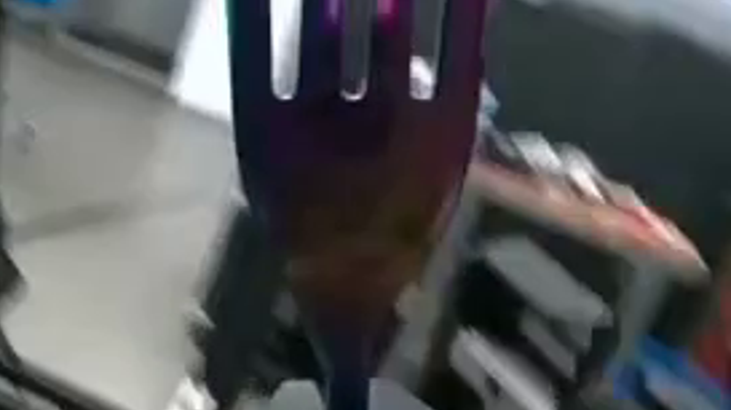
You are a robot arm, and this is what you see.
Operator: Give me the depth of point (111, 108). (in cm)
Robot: Somewhere near 562.1 centimeters.
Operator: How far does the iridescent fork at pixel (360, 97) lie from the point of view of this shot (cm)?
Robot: That's 8.6 centimeters.
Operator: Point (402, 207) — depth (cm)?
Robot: That's 8.9 centimeters.
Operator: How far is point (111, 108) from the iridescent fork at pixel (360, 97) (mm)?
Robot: I get 5822 millimeters.
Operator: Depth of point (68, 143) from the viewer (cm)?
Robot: I'd say 478.1 centimeters.
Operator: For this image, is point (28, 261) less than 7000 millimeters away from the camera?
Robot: yes
